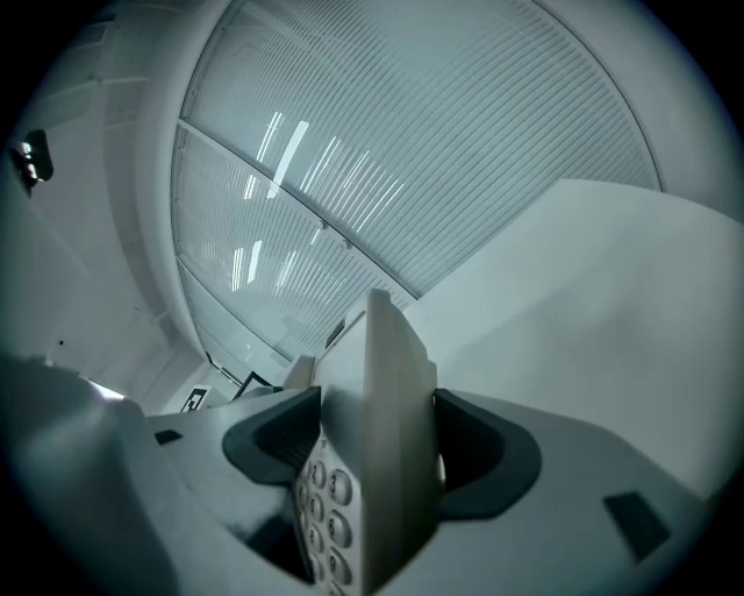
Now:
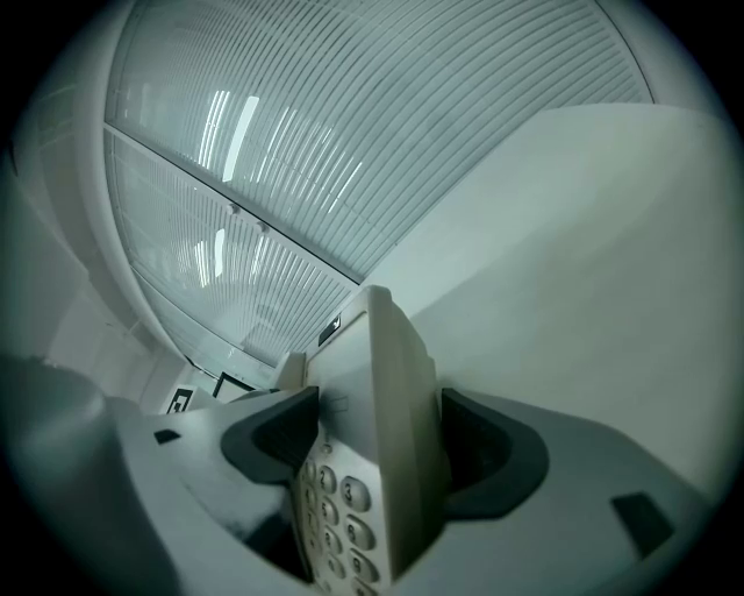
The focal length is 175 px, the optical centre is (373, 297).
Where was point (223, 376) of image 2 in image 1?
[252, 375]
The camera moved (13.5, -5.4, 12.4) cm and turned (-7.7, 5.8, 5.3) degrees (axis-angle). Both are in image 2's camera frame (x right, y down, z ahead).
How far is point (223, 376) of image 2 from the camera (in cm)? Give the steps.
Same point in image 1: (252, 375)
Lens distortion: too large to triangulate
Estimated depth ≈ 114.2 cm
